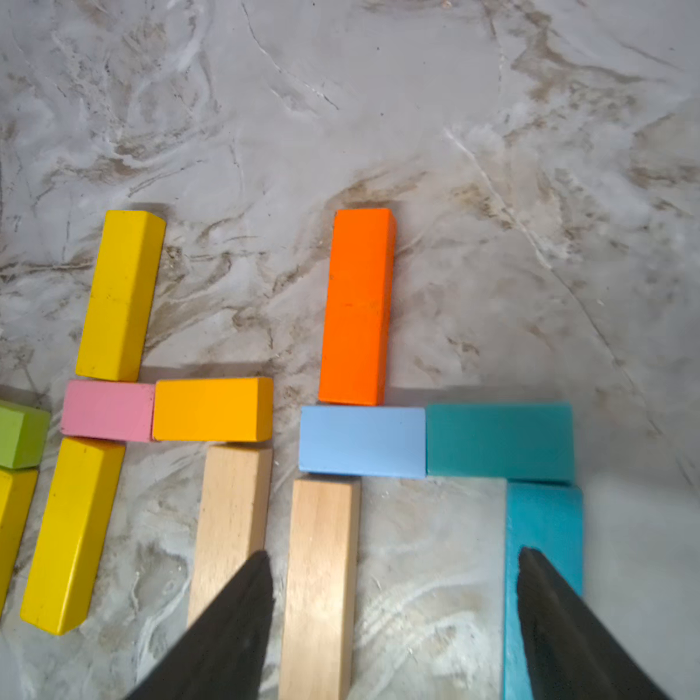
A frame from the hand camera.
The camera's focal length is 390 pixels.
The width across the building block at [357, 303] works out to 31 mm.
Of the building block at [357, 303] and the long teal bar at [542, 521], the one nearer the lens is the long teal bar.
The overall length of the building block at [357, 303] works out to 88 mm.
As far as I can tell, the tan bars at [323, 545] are 175 mm from the camera.
